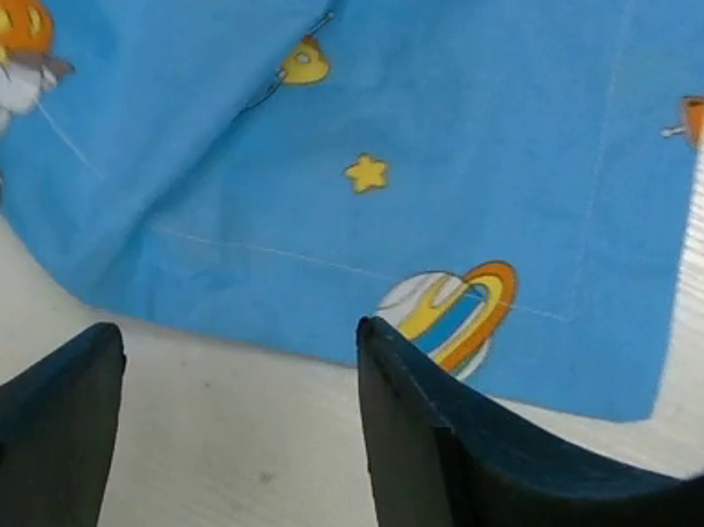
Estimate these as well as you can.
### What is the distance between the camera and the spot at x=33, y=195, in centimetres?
22.9 centimetres

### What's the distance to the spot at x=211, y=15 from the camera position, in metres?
0.236 metres

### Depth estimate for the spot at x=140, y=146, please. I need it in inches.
9.2 inches

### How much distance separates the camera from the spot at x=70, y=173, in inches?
9.1 inches

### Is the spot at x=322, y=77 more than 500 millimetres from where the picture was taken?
no

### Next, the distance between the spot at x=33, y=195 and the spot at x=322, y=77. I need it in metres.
0.104 metres

